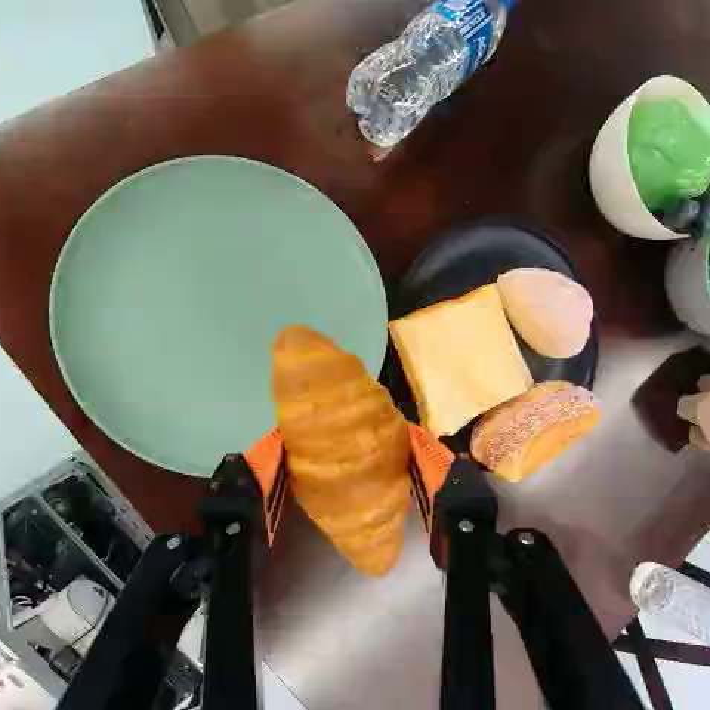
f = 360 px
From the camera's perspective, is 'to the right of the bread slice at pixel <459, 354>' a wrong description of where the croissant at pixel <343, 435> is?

yes

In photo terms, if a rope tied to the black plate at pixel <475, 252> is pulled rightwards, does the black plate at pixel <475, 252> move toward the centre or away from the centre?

away from the centre

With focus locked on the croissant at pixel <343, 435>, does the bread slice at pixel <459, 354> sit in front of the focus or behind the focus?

behind the focus

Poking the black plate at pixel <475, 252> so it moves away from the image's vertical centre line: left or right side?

left

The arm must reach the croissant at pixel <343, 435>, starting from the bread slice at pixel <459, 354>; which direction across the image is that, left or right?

left

